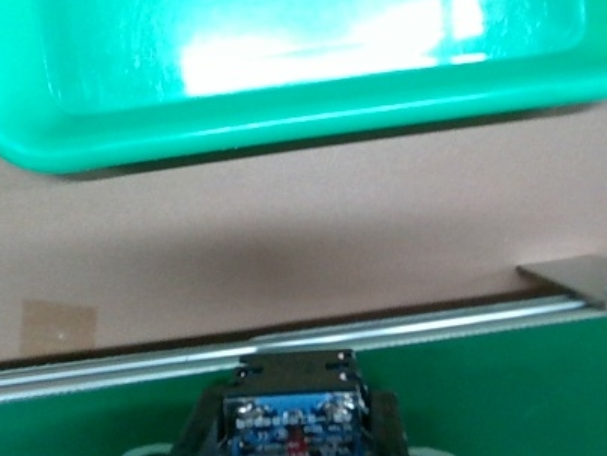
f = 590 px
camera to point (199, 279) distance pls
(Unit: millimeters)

Its depth is about 237 mm.

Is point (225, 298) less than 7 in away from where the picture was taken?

no

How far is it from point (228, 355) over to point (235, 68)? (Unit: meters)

My estimate is 0.111 m.

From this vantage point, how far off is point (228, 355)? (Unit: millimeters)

180 mm or so.

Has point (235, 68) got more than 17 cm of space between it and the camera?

yes

